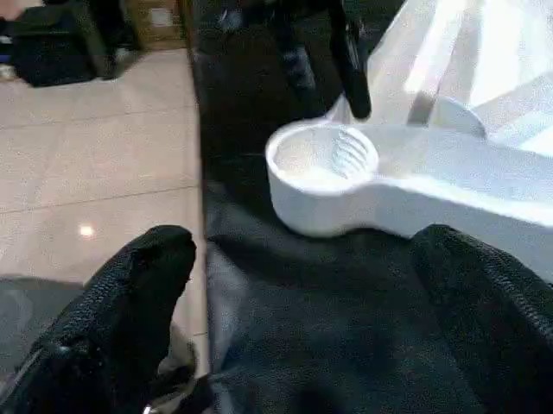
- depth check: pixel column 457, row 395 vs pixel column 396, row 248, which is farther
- Comparing pixel column 457, row 395 with pixel column 396, row 248, the object at greater depth is pixel column 396, row 248.
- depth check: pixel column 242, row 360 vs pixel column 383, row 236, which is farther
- Comparing pixel column 242, row 360 with pixel column 383, row 236, the object at greater depth is pixel column 383, row 236.
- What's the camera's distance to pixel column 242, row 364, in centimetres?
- The camera is separated from pixel column 242, row 364 by 16.8 centimeters.
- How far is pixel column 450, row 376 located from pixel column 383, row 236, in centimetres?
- Measured point to point, pixel column 450, row 376 and pixel column 383, row 236 are 8.7 centimeters apart.
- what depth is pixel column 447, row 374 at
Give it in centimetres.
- The distance from the camera to pixel column 447, row 374 comes out to 16.3 centimeters.
